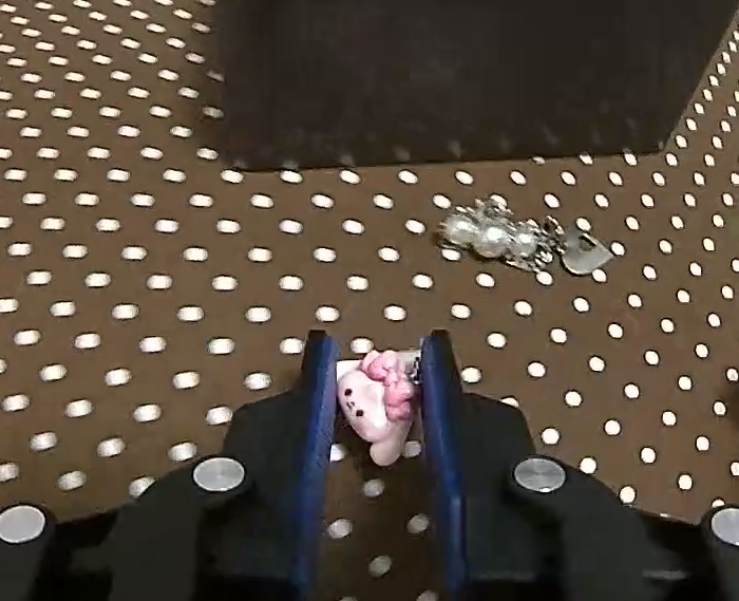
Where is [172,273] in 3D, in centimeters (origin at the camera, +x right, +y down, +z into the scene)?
(-4.9, -0.6, 15.8)

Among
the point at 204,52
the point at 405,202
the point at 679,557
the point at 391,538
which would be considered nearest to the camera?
the point at 679,557

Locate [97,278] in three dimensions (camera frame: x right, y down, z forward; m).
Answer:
(-0.069, -0.004, 0.156)

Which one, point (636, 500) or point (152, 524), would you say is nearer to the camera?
point (152, 524)

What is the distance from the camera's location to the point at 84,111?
183 mm

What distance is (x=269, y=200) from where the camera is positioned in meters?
0.173

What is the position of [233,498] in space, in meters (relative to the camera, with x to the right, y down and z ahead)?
(-0.017, 0.026, 0.080)

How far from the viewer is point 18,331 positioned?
0.145 meters

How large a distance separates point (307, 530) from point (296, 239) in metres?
0.099

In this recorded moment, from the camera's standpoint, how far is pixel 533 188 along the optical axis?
18.4 centimetres

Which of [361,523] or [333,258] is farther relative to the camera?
[333,258]

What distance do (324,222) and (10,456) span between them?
0.100 meters

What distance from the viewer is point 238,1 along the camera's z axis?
12.8 cm

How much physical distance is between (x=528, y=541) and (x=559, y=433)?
75mm

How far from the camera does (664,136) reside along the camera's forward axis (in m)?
0.190

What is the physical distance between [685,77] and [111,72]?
0.183 meters

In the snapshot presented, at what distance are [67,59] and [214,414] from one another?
0.137 m

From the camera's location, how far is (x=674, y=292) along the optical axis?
6.68 inches

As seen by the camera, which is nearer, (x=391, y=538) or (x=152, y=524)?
(x=152, y=524)

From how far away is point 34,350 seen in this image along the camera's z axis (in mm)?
143

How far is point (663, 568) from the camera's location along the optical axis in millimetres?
69

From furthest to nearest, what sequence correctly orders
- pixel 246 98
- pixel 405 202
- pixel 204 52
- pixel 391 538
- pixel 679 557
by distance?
1. pixel 204 52
2. pixel 405 202
3. pixel 246 98
4. pixel 391 538
5. pixel 679 557

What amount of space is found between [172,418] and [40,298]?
0.048 meters
